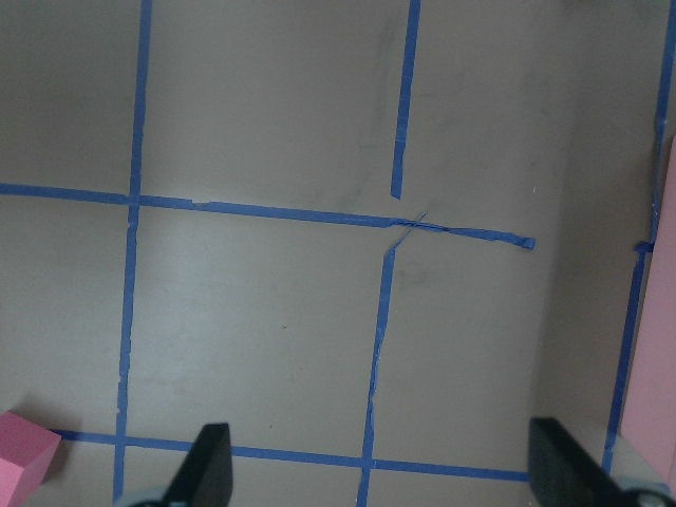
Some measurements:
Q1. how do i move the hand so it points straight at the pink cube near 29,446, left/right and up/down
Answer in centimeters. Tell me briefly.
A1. Just 30.1 centimeters left and 14.8 centimeters down.

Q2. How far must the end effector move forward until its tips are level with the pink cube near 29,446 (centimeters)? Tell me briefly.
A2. Estimated 27.2 centimeters.

